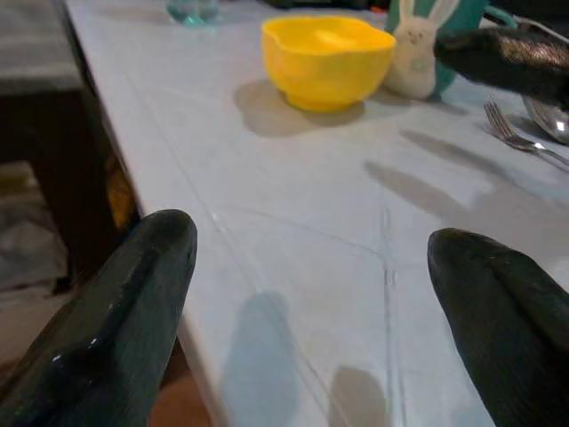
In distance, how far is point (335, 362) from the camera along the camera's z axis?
0.148 meters

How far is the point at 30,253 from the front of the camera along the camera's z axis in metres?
0.826

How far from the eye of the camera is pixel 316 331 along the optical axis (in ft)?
0.518

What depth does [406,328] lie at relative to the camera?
0.536 ft

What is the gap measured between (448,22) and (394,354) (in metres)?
0.278

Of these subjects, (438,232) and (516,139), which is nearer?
(438,232)

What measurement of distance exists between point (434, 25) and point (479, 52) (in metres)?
0.161

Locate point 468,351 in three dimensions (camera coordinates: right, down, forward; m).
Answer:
(0.042, 0.032, 0.082)

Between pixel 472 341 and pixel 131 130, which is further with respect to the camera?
pixel 131 130

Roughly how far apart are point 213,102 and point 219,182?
118 millimetres

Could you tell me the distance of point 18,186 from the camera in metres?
0.904

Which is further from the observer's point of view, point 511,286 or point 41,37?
point 41,37

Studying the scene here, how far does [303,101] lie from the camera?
1.016 ft

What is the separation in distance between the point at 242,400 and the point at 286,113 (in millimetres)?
237

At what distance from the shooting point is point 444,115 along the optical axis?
1.104 ft

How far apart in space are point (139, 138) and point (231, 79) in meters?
0.134

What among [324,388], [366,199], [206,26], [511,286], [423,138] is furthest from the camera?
[206,26]

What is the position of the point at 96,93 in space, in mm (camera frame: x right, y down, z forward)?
(-175, -108, 326)

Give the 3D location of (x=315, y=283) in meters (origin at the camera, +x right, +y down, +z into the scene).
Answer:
(0.014, 0.035, 0.178)

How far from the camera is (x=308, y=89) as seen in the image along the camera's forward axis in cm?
28.7

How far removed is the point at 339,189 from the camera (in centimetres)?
23.7

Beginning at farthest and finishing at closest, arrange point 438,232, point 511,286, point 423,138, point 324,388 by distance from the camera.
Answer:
point 423,138
point 324,388
point 438,232
point 511,286

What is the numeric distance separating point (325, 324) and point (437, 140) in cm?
20.7
